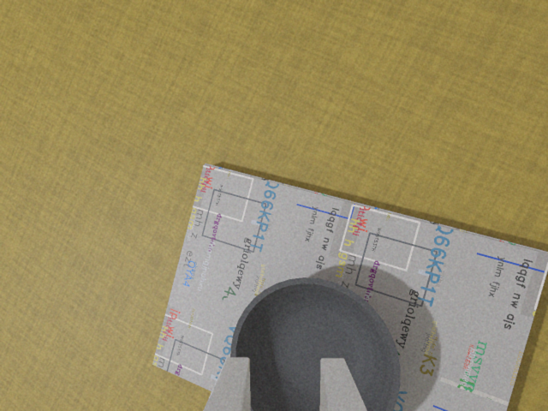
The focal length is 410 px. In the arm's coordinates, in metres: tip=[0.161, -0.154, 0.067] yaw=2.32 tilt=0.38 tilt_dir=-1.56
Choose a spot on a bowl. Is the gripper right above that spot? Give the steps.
Bowl: pixel (308, 335)
Spot straight below the gripper: (351, 303)
Gap right in the picture ≈ -0.025 m
Gap up in the picture ≈ -0.021 m
Picture right, in the arm's axes = (cos(yaw), sin(yaw)) = (cos(2.32), sin(2.32)) = (-0.681, 0.732)
Picture up, in the arm's axes = (-sin(yaw), cos(yaw)) = (-0.732, -0.681)
Move = gap right × picture right + gap up × picture up = -0.025 × (-0.681, 0.732) + (-0.021) × (-0.732, -0.681) = (0.032, -0.004) m
Target = tip + move = (0.161, -0.154) + (0.032, -0.004) = (0.193, -0.158) m
Length of the move = √(0.032² + (-0.004)²) = 0.032 m
Lined up (within 0.02 m)? 0.032 ≥ 0.02, so no
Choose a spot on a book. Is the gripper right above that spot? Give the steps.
Book: pixel (383, 256)
Spot straight below the gripper: (351, 303)
Gap right in the picture ≈ 0.015 m
Gap up in the picture ≈ 0.022 m
Picture right, in the arm's axes = (cos(yaw), sin(yaw)) = (cos(2.32), sin(2.32)) = (-0.681, 0.732)
Picture up, in the arm's axes = (-sin(yaw), cos(yaw)) = (-0.732, -0.681)
Move = gap right × picture right + gap up × picture up = 0.015 × (-0.681, 0.732) + 0.022 × (-0.732, -0.681) = (-0.026, -0.004) m
Target = tip + move = (0.161, -0.154) + (-0.026, -0.004) = (0.135, -0.158) m
Length of the move = √((-0.026)² + (-0.004)²) = 0.026 m
Lined up (within 0.02 m)? 0.026 ≥ 0.02, so no
